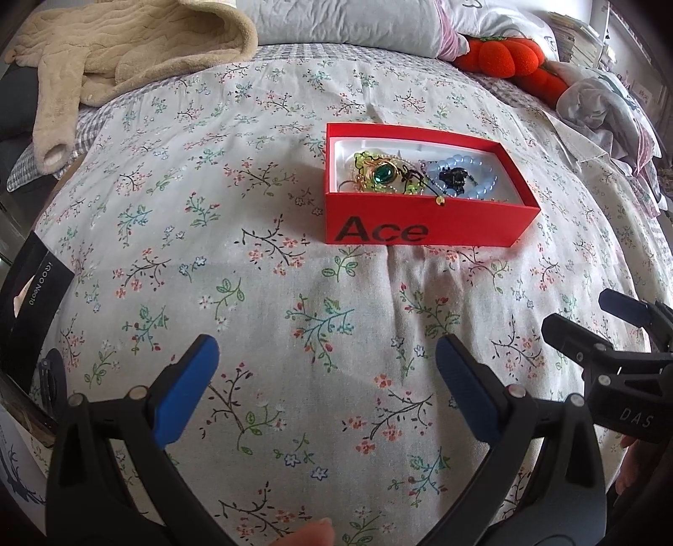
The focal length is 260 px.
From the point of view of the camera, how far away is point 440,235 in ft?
0.628

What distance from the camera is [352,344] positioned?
0.163m

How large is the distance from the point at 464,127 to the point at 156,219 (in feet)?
1.489

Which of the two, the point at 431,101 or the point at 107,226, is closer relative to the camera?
the point at 107,226

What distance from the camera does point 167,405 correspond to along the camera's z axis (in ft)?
0.194

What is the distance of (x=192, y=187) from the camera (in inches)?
9.06

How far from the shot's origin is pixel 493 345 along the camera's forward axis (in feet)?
0.502

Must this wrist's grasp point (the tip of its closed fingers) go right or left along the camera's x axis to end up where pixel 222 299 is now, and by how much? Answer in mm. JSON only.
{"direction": "left", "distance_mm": 73}

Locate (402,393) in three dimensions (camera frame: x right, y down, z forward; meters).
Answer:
(0.049, 0.082, 0.145)

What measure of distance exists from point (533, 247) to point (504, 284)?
0.233 ft

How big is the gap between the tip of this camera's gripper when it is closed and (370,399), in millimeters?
57

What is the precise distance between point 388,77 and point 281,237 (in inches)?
14.32

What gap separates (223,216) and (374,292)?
140 millimetres

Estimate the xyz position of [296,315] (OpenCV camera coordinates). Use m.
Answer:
(-0.019, 0.035, 0.173)

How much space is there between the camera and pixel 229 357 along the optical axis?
6.05 inches

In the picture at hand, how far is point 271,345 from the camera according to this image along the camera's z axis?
16.1 cm

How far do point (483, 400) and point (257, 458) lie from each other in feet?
0.415

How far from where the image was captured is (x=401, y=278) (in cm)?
18.9

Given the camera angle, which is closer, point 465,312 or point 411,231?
point 465,312

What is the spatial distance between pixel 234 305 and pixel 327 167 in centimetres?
11.8

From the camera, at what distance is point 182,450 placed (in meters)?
0.112

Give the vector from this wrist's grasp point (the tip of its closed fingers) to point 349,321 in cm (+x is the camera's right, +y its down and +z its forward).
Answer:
(1.7, 0.3, 4.1)

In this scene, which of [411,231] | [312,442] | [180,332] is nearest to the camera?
[312,442]

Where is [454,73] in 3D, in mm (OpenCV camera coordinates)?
(306, -451, 429)

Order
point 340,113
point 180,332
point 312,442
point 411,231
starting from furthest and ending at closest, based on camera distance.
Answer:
point 340,113 > point 411,231 > point 180,332 > point 312,442

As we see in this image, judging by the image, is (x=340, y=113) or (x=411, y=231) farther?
(x=340, y=113)

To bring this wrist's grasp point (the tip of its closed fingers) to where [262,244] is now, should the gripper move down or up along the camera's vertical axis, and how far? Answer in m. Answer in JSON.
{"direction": "up", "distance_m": 0.051}
